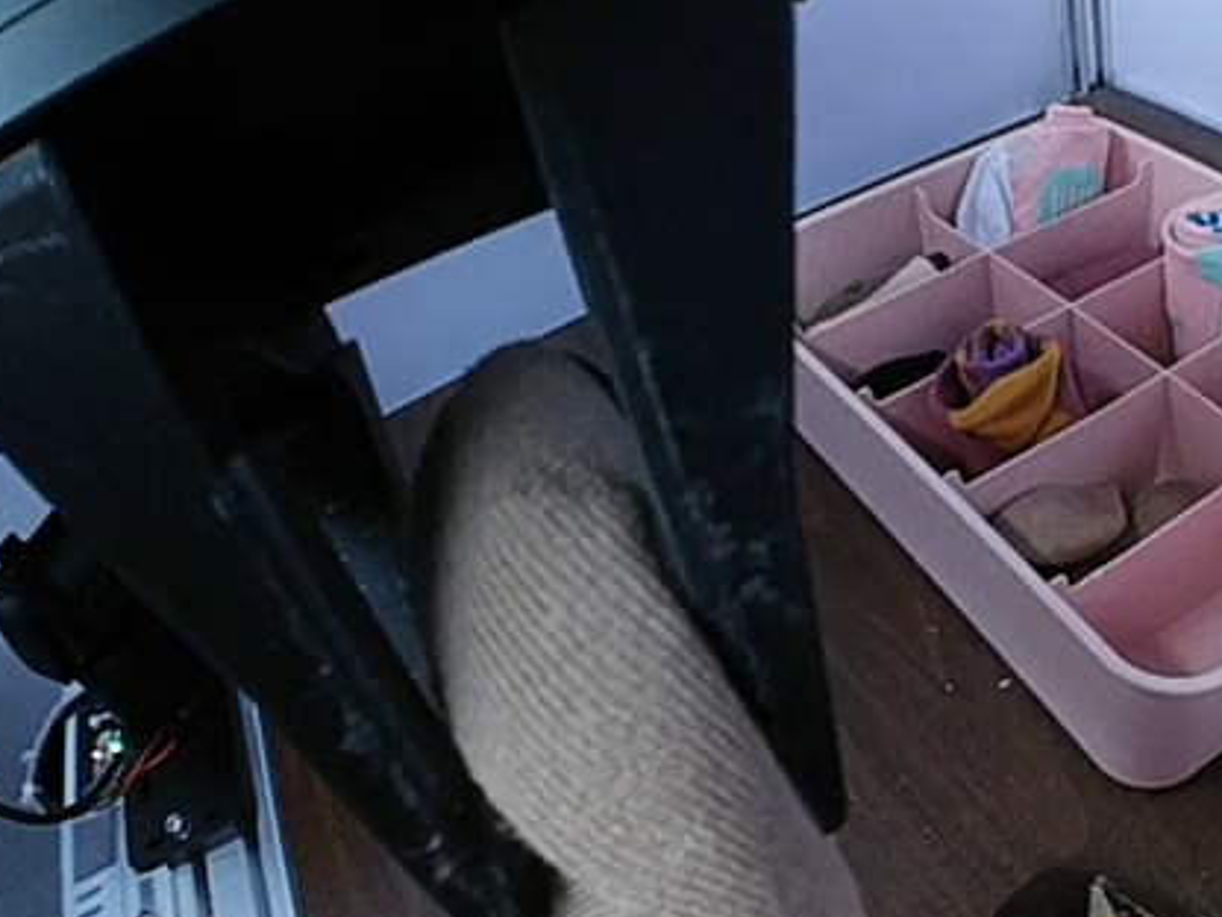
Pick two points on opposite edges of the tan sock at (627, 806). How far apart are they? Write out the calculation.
Real size ≈ 1.9 cm
Edge pixels: (539, 851), (759, 741)
Apparent size = √((759 - 539)² + (851 - 741)²) = 246 px
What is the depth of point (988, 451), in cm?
37.6
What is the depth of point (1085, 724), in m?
0.313
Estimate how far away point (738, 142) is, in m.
0.064
